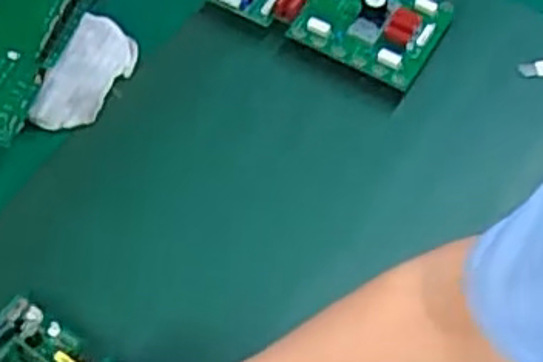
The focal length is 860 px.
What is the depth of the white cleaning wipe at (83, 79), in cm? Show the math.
Endpoints: (114, 21), (45, 130)
Physical size: about 12.4 cm
Size in the image = sqrt((114 - 45)^2 + (130 - 21)^2) = 129 px
Distance from the camera = focal length * physical size / size in the image = 860 * 12.4 / 129 = 82.7 cm
